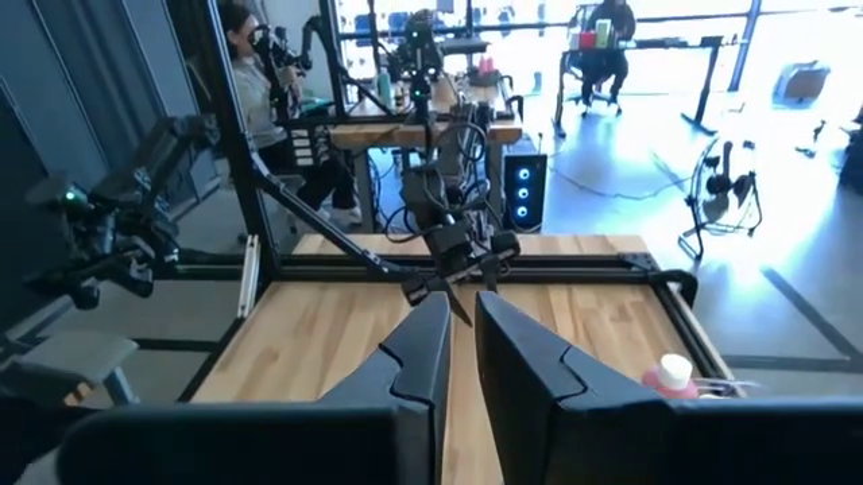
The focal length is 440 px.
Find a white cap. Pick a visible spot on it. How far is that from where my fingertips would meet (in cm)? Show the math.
Where the fingertips would meet: pixel (471, 315), depth ≈ 10.9 cm
White cap: pixel (676, 368), depth ≈ 41.9 cm
Forward = object depth - fingertip depth = 41.9 - 10.9 = 31.0 cm
Right of the fingertips ≈ 22.8 cm
Down from the fingertips ≈ 10.5 cm
Total distance = sqrt(forward^2 + right^2 + down^2) = sqrt(31.0^2 + 22.8^2 + 10.5^2) = 39.9 cm
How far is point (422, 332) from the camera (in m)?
0.081
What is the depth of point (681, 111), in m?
4.485
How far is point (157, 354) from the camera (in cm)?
195.8
